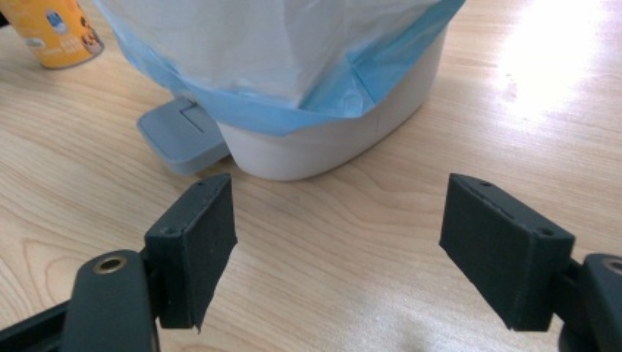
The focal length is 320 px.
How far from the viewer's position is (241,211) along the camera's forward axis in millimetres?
183

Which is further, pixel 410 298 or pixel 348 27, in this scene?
pixel 410 298

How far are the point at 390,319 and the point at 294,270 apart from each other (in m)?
0.05

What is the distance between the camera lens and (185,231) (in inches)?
2.65

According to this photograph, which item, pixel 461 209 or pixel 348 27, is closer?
pixel 461 209

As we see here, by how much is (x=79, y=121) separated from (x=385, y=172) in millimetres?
256

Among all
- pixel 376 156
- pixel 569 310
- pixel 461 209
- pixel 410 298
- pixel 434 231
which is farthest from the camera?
pixel 376 156

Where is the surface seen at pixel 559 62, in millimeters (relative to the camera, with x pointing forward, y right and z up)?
(251, 198, 91)

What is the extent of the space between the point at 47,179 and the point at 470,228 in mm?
264

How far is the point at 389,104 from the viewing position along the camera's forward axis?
0.607 feet

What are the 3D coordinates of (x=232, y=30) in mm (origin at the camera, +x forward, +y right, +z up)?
(111, -27, 51)

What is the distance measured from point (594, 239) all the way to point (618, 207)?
1.07 inches

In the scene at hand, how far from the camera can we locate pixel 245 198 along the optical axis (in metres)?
0.19

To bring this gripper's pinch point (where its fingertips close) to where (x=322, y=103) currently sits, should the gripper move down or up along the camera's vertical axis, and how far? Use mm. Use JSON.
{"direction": "up", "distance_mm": 39}

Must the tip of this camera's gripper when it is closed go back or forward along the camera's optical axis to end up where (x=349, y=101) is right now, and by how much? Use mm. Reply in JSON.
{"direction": "forward", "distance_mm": 19}

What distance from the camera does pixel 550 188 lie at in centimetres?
17.2

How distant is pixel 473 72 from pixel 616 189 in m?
0.13

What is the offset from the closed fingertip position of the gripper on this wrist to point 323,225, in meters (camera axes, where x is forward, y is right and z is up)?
(0.059, -0.002, -0.018)

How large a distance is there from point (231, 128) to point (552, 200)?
17.2 centimetres

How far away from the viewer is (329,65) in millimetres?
123

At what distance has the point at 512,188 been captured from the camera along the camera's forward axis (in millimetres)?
174

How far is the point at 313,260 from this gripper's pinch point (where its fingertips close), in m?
0.06

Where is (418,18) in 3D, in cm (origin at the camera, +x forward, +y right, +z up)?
(12.7, 4.4, 6.4)

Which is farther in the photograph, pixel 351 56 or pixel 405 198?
pixel 405 198

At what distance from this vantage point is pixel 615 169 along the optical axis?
17.6cm

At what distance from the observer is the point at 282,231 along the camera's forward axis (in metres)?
0.17

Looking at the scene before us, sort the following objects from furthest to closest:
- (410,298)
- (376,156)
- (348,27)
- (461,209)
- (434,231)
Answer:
(376,156), (434,231), (410,298), (348,27), (461,209)
